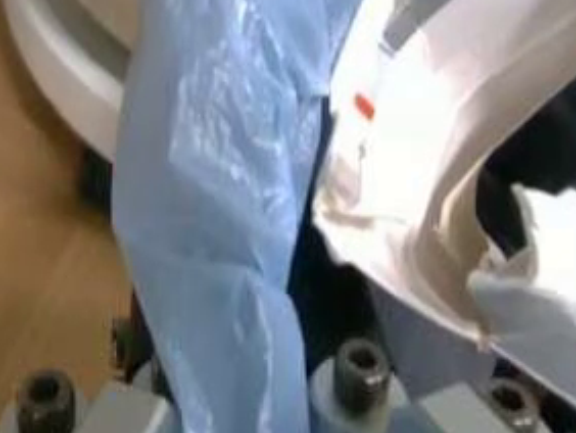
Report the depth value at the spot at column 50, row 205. 49 cm
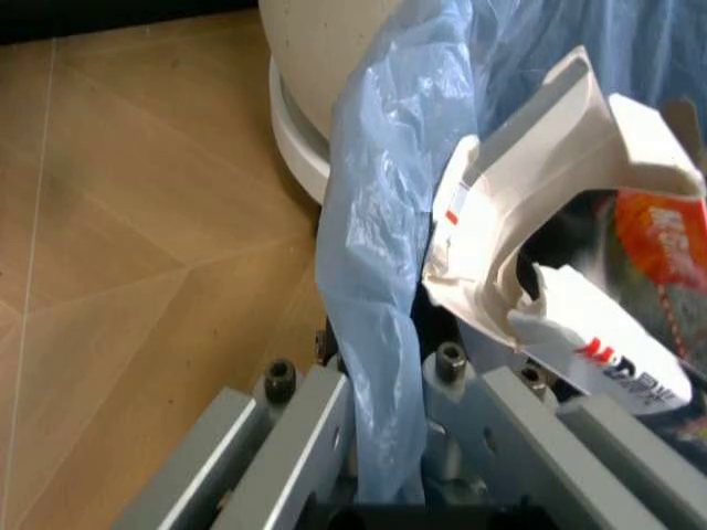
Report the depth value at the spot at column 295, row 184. 57 cm
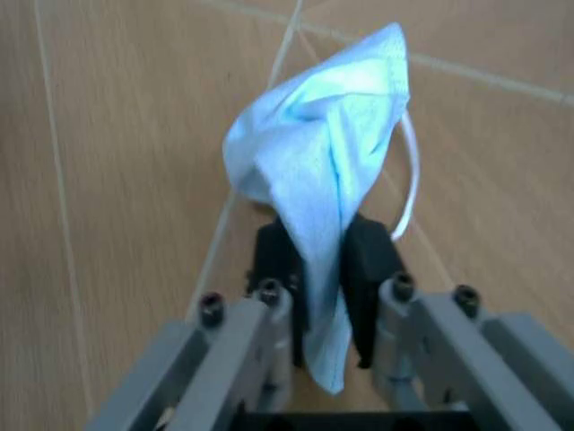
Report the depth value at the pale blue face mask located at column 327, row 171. 11 cm
